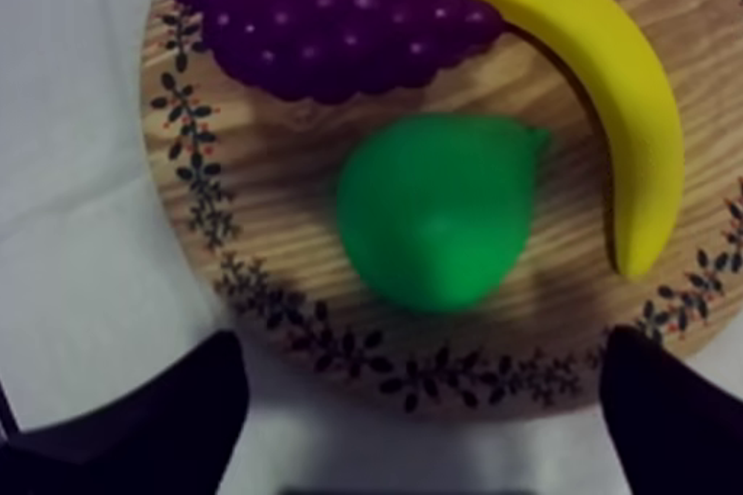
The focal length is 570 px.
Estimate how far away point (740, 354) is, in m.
0.226
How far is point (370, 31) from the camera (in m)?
0.179
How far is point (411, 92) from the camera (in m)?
0.218
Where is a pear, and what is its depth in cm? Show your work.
Pixel: (437, 176)
Opposite edges: (414, 309), (452, 115)
Apparent span = sqrt((452 - 414)^2 + (309 - 115)^2) = 198 px
Physical span: about 6.1 cm
Distance = focal length * physical span / apparent span = 570 * 6.1 / 198 = 17.6 cm
